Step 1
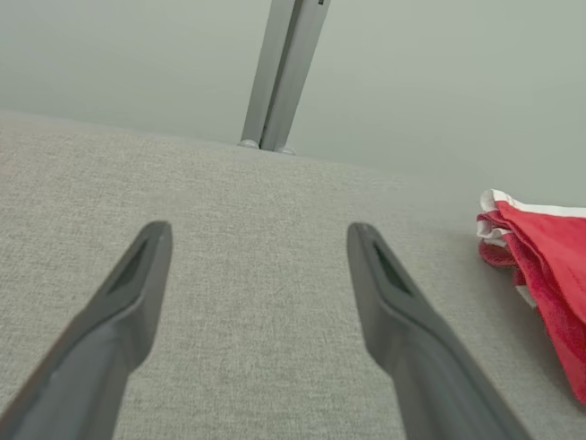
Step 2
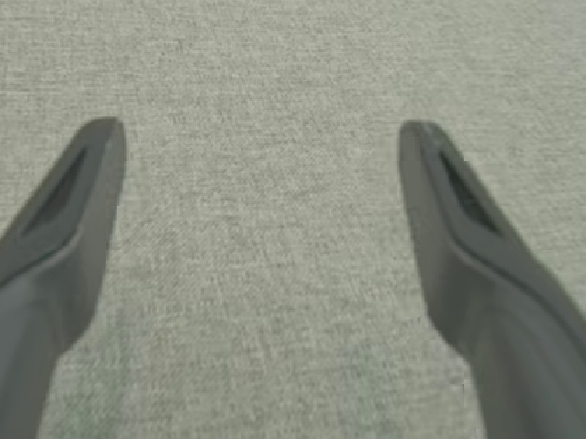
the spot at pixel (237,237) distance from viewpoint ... 6.0 inches
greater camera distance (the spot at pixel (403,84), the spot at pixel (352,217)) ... The spot at pixel (403,84)
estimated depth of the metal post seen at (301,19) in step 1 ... 24.5 inches
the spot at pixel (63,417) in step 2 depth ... 4.7 inches
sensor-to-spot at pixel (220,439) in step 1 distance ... 6.8 inches
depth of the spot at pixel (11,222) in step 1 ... 9.1 inches
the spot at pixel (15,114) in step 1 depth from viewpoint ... 13.8 inches
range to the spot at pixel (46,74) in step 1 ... 22.9 inches
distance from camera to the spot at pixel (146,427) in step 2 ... 4.8 inches
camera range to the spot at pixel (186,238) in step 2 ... 5.9 inches
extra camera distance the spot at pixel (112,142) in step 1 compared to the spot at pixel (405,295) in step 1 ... 10.4 inches
